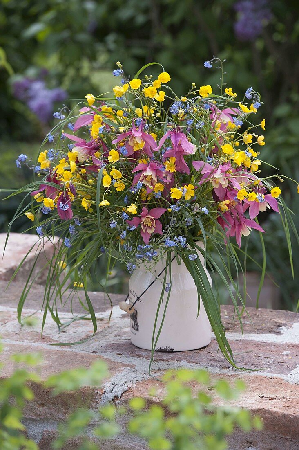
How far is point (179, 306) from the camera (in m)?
2.321
